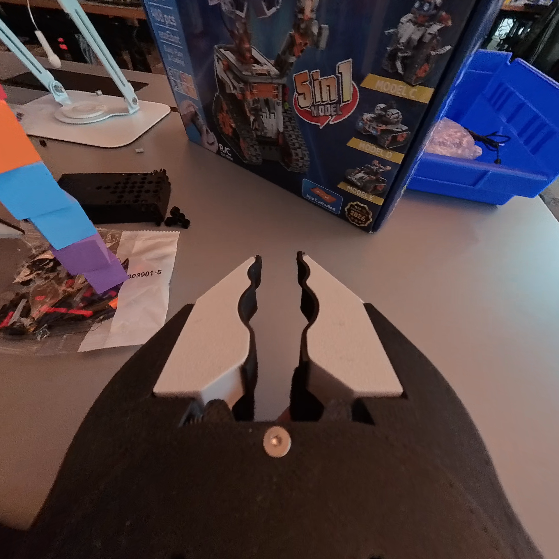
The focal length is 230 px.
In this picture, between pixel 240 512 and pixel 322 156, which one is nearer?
pixel 240 512

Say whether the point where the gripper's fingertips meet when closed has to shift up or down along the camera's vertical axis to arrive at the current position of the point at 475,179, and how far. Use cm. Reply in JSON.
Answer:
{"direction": "up", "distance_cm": 10.0}

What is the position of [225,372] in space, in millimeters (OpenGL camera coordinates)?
(-16, -27, -67)

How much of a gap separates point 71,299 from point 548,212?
20.93 inches

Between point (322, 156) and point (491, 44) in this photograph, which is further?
point (491, 44)

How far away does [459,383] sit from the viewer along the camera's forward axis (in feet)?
0.562

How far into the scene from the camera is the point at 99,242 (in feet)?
0.546

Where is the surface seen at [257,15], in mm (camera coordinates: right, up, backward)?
(-17, 206, -183)

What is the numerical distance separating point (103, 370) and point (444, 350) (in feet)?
0.834

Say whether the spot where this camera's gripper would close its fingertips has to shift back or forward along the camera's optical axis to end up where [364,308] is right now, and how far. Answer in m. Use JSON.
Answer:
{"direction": "back", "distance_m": 0.061}

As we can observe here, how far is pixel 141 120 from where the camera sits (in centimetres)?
38.7

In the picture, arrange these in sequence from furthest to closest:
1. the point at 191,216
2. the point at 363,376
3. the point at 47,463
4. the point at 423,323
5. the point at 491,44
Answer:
the point at 491,44 > the point at 191,216 > the point at 423,323 > the point at 47,463 > the point at 363,376

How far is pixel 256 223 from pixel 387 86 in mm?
158

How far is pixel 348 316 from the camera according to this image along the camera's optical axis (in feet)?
0.288

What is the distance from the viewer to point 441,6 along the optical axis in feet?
0.409

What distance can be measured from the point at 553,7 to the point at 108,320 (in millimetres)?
4148

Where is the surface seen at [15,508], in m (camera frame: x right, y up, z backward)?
(-0.138, -0.119, -0.122)

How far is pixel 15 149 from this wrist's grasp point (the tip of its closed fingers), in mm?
142

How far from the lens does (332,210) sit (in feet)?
0.890

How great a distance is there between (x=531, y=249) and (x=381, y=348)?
0.311 metres

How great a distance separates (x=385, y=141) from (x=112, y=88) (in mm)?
572

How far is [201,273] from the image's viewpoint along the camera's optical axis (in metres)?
0.217

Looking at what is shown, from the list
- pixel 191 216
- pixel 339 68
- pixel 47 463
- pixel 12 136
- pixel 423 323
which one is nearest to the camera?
pixel 12 136

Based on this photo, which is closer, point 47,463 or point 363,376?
point 363,376

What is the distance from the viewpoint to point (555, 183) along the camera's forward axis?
68.00 inches

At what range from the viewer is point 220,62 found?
0.232m

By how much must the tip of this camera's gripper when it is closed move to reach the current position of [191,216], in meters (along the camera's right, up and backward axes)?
(-0.100, 0.056, -0.110)
